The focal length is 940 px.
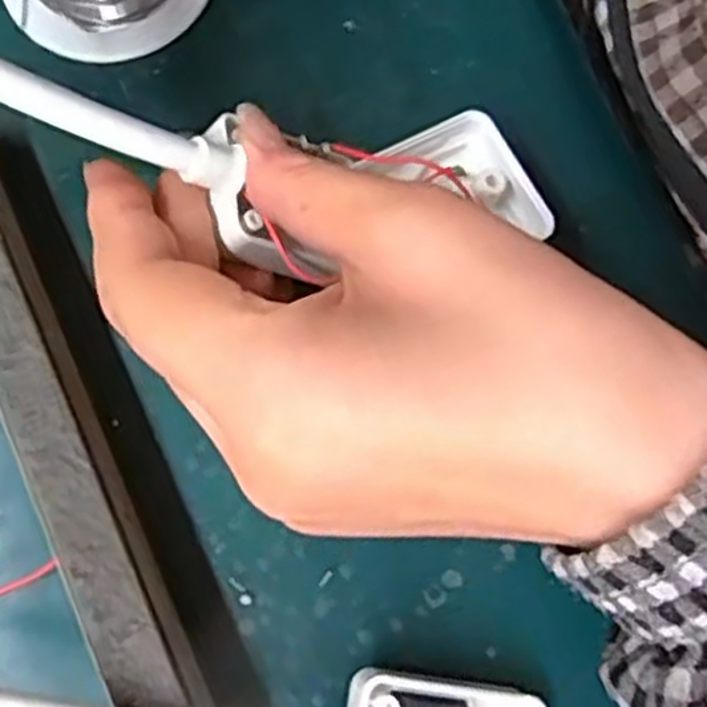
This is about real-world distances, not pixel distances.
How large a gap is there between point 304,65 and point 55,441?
0.13 m

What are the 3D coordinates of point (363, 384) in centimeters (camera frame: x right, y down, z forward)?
(0.2, 0.5, 16.4)

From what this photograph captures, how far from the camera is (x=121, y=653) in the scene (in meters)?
0.21

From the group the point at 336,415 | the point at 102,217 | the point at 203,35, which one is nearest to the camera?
the point at 336,415

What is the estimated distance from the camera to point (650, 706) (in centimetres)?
19.6

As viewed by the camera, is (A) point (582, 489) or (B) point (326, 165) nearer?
(A) point (582, 489)

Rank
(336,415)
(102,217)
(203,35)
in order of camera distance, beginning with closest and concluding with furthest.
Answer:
(336,415)
(102,217)
(203,35)

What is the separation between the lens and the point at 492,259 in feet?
0.58

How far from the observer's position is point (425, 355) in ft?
0.55

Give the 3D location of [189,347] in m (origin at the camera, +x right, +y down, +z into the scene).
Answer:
(-0.030, -0.001, 0.171)

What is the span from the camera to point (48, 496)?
220mm

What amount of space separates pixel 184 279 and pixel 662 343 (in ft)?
0.29

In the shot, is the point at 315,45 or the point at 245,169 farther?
the point at 315,45

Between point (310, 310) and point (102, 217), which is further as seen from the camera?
point (102, 217)

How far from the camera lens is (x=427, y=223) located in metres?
0.18

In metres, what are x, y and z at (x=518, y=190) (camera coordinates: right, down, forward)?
(0.041, -0.041, 0.237)

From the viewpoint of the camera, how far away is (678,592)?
18.0cm

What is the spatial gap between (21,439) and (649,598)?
0.462 feet

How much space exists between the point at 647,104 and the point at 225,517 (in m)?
0.21

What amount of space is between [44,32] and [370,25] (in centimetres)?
9.6

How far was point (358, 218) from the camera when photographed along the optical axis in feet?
0.62

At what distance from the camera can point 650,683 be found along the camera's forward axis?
19.6 centimetres

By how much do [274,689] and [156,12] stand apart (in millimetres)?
189
